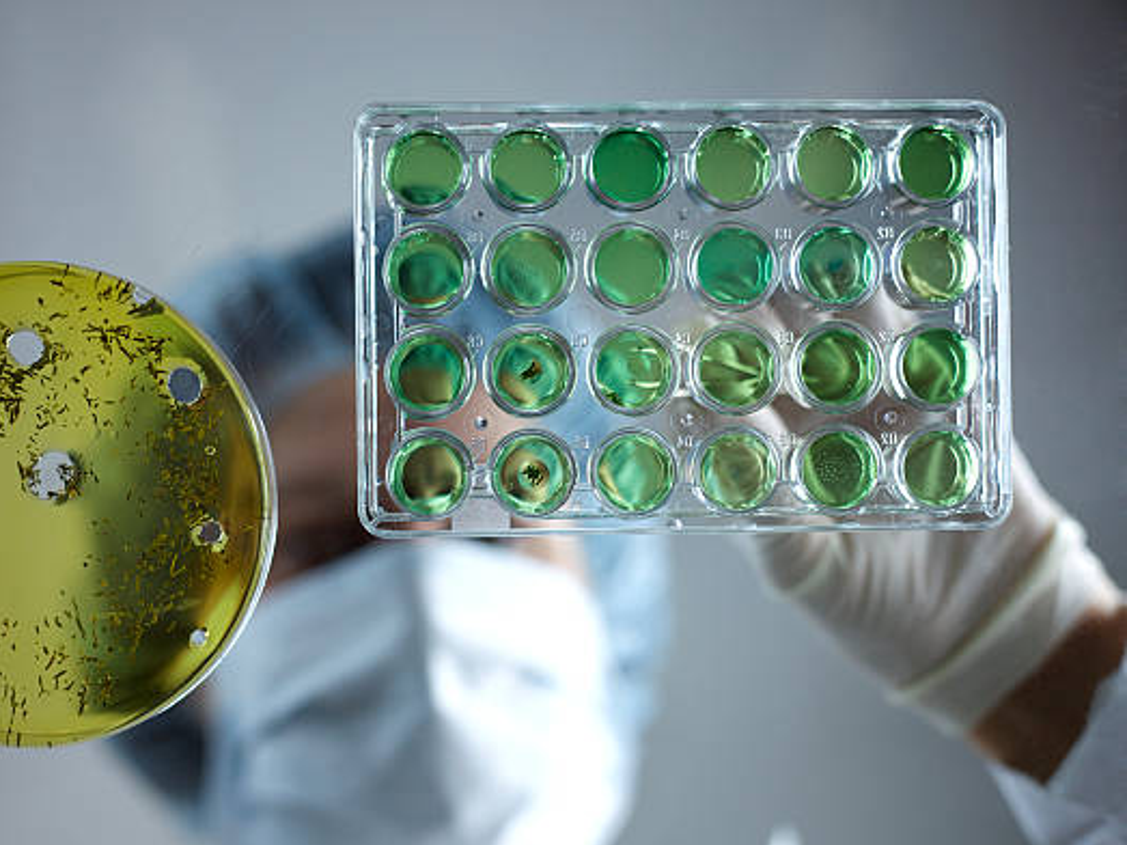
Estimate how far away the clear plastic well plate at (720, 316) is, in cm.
42.0
